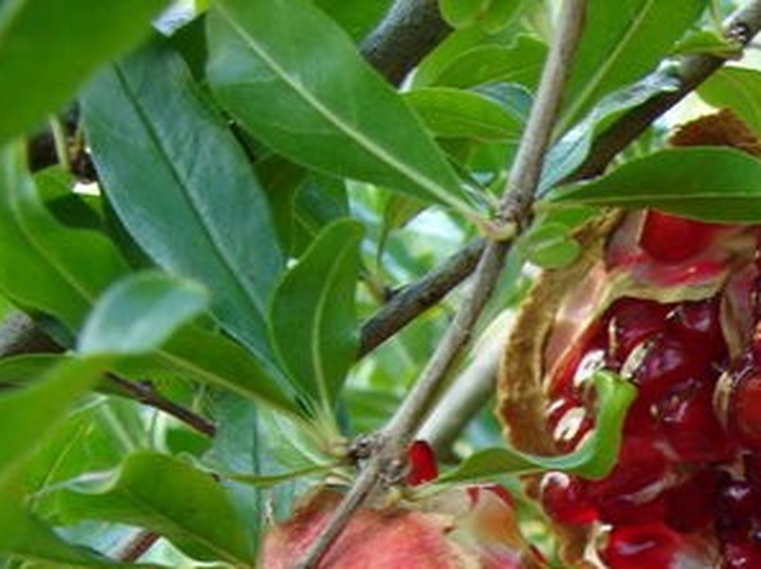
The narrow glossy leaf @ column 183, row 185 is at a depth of 28.6 centimeters.
